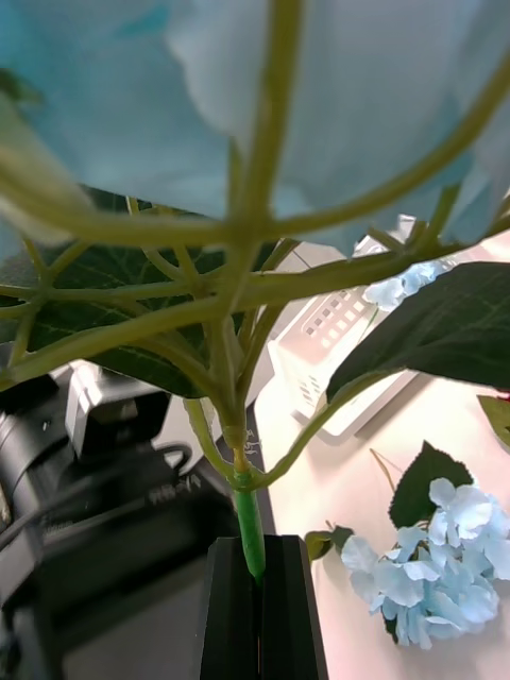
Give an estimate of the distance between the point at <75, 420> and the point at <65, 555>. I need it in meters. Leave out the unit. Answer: 0.058
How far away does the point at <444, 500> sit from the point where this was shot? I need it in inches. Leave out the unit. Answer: 15.2
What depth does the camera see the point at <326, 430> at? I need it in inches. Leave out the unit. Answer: 26.1
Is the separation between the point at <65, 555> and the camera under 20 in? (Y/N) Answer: Y.
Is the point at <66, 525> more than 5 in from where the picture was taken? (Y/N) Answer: Y.
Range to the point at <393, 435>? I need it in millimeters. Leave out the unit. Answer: 619
